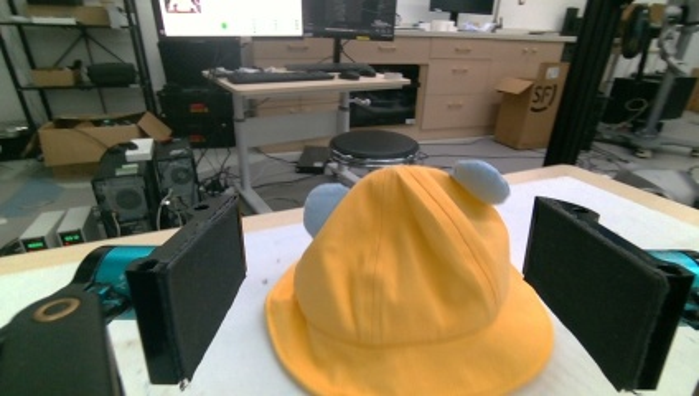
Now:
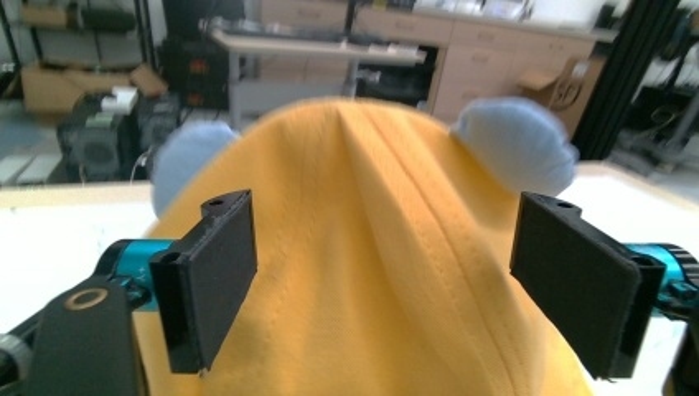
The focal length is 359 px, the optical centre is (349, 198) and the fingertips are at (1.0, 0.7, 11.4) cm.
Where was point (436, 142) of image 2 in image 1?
[443, 182]
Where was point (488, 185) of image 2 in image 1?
[471, 199]
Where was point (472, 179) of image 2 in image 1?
[462, 197]
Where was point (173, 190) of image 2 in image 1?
[321, 219]
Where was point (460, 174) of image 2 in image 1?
[457, 195]
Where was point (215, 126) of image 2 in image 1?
[333, 184]
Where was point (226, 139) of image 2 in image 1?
[343, 191]
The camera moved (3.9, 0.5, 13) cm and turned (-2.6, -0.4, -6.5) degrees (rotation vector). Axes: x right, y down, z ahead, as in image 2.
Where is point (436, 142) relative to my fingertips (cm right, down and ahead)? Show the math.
Same point in image 1: (443, 182)
Lens distortion: small
Corrected for the turn = (443, 182) rotated by (2.6, 0.4, 6.5) degrees = (448, 177)
Disparity in y = 177 - 142 = 35 px
Pixels from centre = 177 - 198 = -21 px
Depth = (focal length * move down - pixels from centre * move ahead) / disparity = (359 * 0.5 - (-21) * 13) / 35 = (179.5 - (-273)) / 35 = 452.5 / 35 = 12.9 cm
Right of the camera = (x - centre x) * depth / focal length = (436 - 349) * 12.9 / 359 = 3.1 cm
Down from the camera = (y - centre y) * depth / focal length = (142 - 198) * 12.9 / 359 = -2.0 cm
Offset = (right, down, depth) - fingertips = (3.1, -2.0, 12.9) - (1.0, 0.7, 11.4) = (2.1, -2.7, 1.5) cm
Between the fingers? no
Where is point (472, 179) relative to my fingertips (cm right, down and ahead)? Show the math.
Same point in image 1: (462, 197)
Lens distortion: small, but the point shifts too little to triangulate reliably
Estimated depth ~ 10.9 cm
Right of the camera = (x - centre x) * depth / focal length = (472 - 349) * 10.9 / 359 = 3.7 cm
Down from the camera = (y - centre y) * depth / focal length = (179 - 198) * 10.9 / 359 = -0.6 cm
Offset = (right, down, depth) - fingertips = (3.7, -0.6, 10.9) - (1.0, 0.7, 11.4) = (2.7, -1.3, -0.5) cm
Between the fingers? maybe
